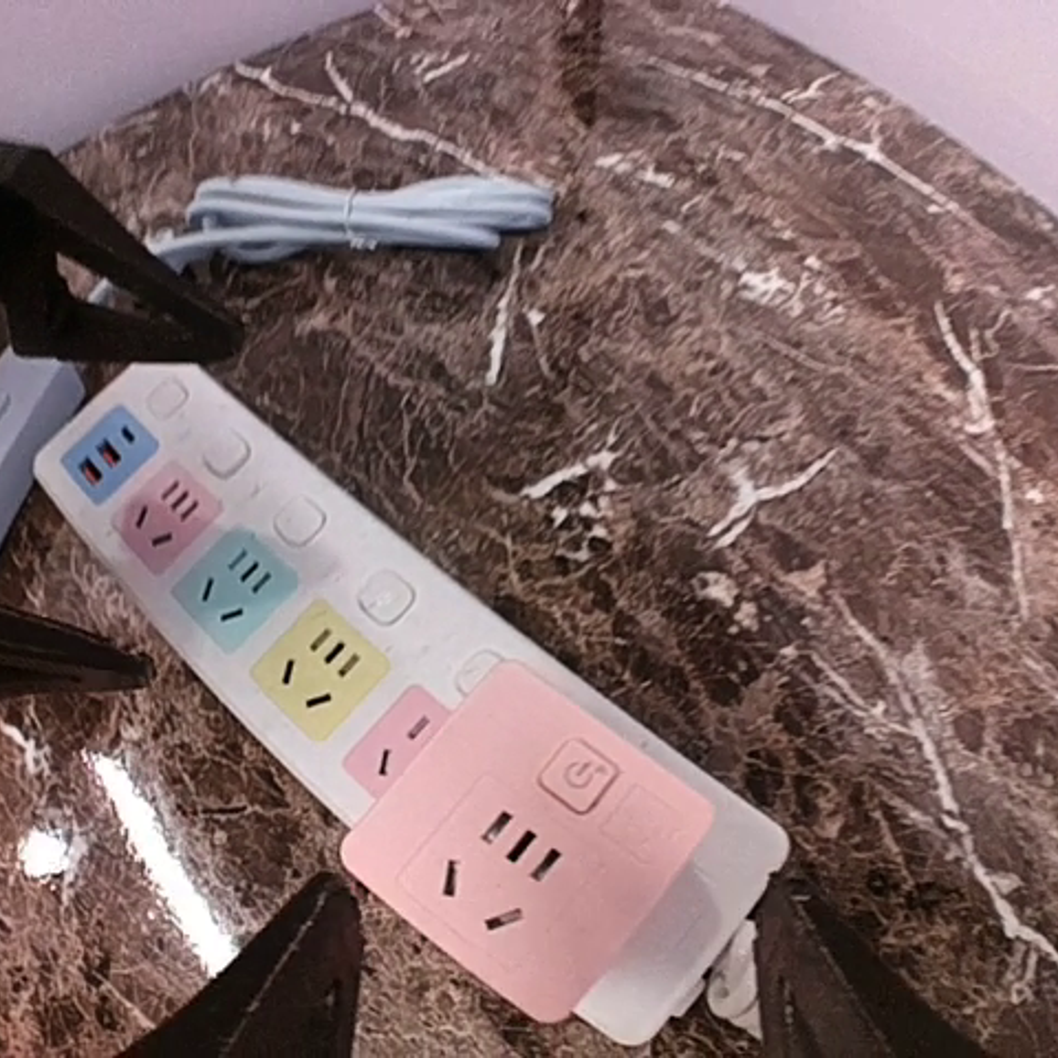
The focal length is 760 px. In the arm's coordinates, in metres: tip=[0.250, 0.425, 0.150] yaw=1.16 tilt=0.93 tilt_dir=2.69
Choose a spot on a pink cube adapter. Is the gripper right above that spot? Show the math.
Pink cube adapter: at (525, 838)
Spot straight below the gripper: (550, 908)
Error right in the image ≈ -0.004 m
Error up in the image ≈ 0.015 m
Image right, in the arm's axes = (cos(yaw), sin(yaw)) = (cos(1.16), sin(1.16)) = (0.399, 0.917)
Image up, in the arm's axes = (-sin(yaw), cos(yaw)) = (-0.917, 0.399)
Move = error right * image right + error up * image up = -0.004 * (0.399, 0.917) + 0.015 * (-0.917, 0.399) = (-0.015, 0.002) m
New position = tip + move = (0.250, 0.425) + (-0.015, 0.002) = (0.235, 0.427) m
Length of the move = sqrt((-0.015)^2 + 0.002^2) = 0.015 m
Lined up (within 0.02 m)? 0.015 < 0.02, so yes
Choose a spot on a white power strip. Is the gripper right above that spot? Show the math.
White power strip: at (239, 583)
Spot straight below the gripper: (550, 908)
Error right in the image ≈ -0.099 m
Error up in the image ≈ 0.095 m
Image right, in the arm's axes = (cos(yaw), sin(yaw)) = (cos(1.16), sin(1.16)) = (0.399, 0.917)
Image up, in the arm's axes = (-sin(yaw), cos(yaw)) = (-0.917, 0.399)
Move = error right * image right + error up * image up = -0.099 * (0.399, 0.917) + 0.095 * (-0.917, 0.399) = (-0.127, -0.053) m
New position = tip + move = (0.250, 0.425) + (-0.127, -0.053) = (0.123, 0.372) m
Length of the move = sqrt((-0.127)^2 + (-0.053)^2) = 0.138 m
Lined up (within 0.02 m)? 0.138 >= 0.02, so no
